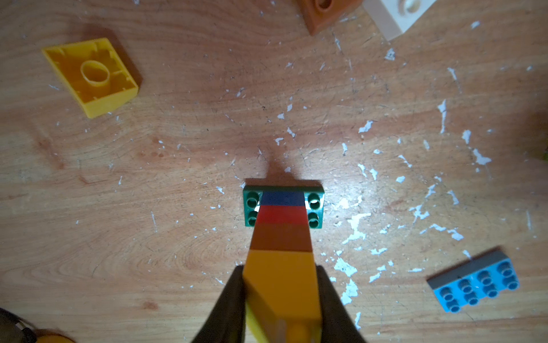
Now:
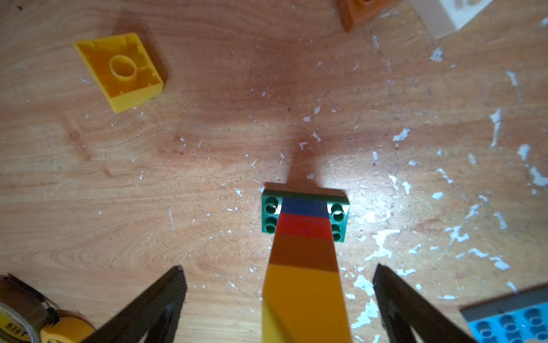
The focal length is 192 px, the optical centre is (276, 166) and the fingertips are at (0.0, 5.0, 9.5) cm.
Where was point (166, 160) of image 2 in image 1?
[146, 163]
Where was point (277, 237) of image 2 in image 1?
[257, 226]
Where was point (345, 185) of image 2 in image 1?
[319, 175]
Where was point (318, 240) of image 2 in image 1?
[295, 226]
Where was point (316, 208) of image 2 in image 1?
[294, 199]
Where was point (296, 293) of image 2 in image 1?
[273, 272]
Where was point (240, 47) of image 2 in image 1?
[213, 50]
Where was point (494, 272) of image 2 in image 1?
[452, 243]
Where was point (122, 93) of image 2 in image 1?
[96, 98]
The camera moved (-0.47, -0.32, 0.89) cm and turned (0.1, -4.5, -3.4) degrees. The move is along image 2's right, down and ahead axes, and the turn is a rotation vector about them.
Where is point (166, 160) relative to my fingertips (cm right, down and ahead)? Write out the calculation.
Same point in image 1: (146, 163)
Lens distortion: small
With the camera's turn undone = (146, 163) rotated by (-0.1, 4.5, 3.4) degrees = (167, 157)
Disparity in y = 157 − 160 = -3 px, too small to triangulate
Depth by eye ≈ 15.6 cm
Right of the camera = (x − centre x) × depth / focal length = (166 − 276) × 15.6 / 192 = -8.9 cm
Down from the camera = (y − centre y) × depth / focal length = (160 − 166) × 15.6 / 192 = -0.5 cm
From the fingertips = (right, down, depth) − fingertips = (-8.9, -0.5, 15.6) − (0.0, 5.0, 9.5) = (-8.9, -5.5, 6.1) cm
Between the fingers? no
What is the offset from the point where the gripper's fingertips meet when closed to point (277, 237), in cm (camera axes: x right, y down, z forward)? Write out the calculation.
Same point in image 1: (257, 226)
Lens distortion: small, but non-square pixels can throw off triangulation
Depth by eye ≈ 10.4 cm
Right of the camera ≈ 0.0 cm
Down from the camera ≈ 3.6 cm
From the fingertips = (right, down, depth) − fingertips = (0.0, 3.6, 10.4) − (0.0, 5.0, 9.5) = (0.0, -1.4, 0.9) cm
Between the fingers? maybe
